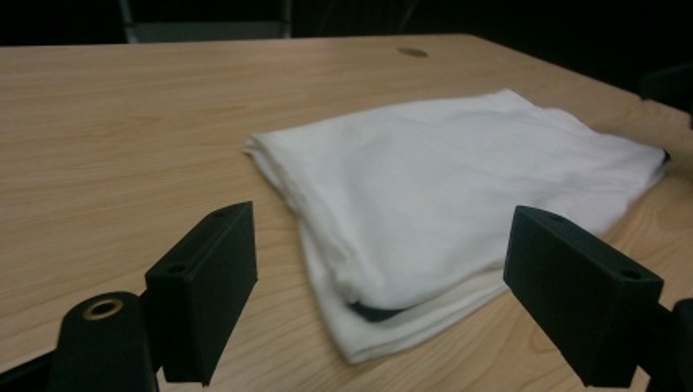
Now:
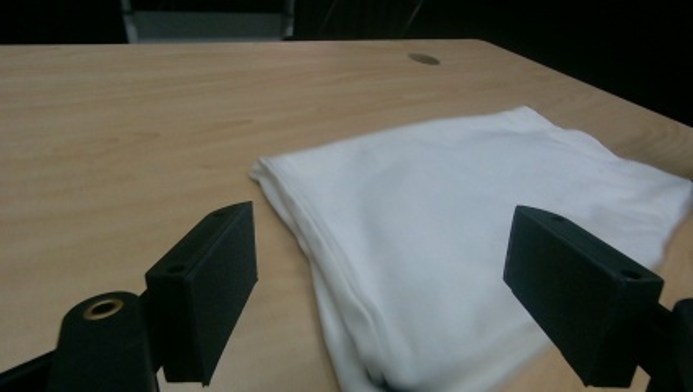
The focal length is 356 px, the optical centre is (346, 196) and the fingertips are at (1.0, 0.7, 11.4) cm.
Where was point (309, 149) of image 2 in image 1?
[298, 126]
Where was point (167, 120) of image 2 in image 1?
[167, 106]
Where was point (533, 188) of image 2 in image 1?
[511, 159]
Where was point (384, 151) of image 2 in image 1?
[371, 128]
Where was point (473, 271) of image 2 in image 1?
[448, 226]
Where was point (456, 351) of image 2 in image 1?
[427, 285]
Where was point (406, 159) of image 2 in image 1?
[391, 134]
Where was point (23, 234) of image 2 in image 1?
[40, 199]
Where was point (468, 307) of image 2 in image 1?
[440, 252]
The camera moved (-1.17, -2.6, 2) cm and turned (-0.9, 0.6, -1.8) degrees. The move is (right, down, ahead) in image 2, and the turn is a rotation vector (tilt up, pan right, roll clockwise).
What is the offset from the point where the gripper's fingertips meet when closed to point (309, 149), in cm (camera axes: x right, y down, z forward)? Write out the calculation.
In image 1: (298, 126)
Lens distortion: small
Corrected for the turn = (298, 126) rotated by (0.9, -0.6, 1.8) degrees = (296, 119)
Disparity in y = 119 - 149 = -30 px
Pixels from centre = 119 - 196 = -77 px
Depth = (focal length · move down - pixels from centre · move ahead) / disparity = (356 · (-2.6) - (-77) · 2) / (-30) = (-925.6 - (-154)) / (-30) = -771.6 / (-30) = 25.7 cm
Right of the camera = (x - centre x) · depth / focal length = (309 - 346) · 25.7 / 356 = -2.7 cm
Down from the camera = (y - centre y) · depth / focal length = (149 - 196) · 25.7 / 356 = -3.4 cm
From the fingertips = (right, down, depth) - fingertips = (-2.7, -3.4, 25.7) - (1.0, 0.7, 11.4) = (-3.7, -4.1, 14.3) cm
Between the fingers? no
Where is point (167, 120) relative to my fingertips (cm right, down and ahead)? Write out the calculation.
In image 1: (167, 106)
Lens distortion: small
Corrected for the turn = (167, 106) rotated by (0.9, -0.6, 1.8) degrees = (165, 94)
Disparity in y = 94 - 120 = -26 px
Pixels from centre = 94 - 196 = -102 px
Depth = (focal length · move down - pixels from centre · move ahead) / disparity = (356 · (-2.6) - (-102) · 2) / (-26) = (-925.6 - (-204)) / (-26) = -721.6 / (-26) = 27.8 cm
Right of the camera = (x - centre x) · depth / focal length = (167 - 346) · 27.8 / 356 = -14.0 cm
Down from the camera = (y - centre y) · depth / focal length = (120 - 196) · 27.8 / 356 = -5.9 cm
From the fingertips = (right, down, depth) - fingertips = (-14.0, -5.9, 27.8) - (1.0, 0.7, 11.4) = (-15.0, -6.6, 16.4) cm
Between the fingers? no
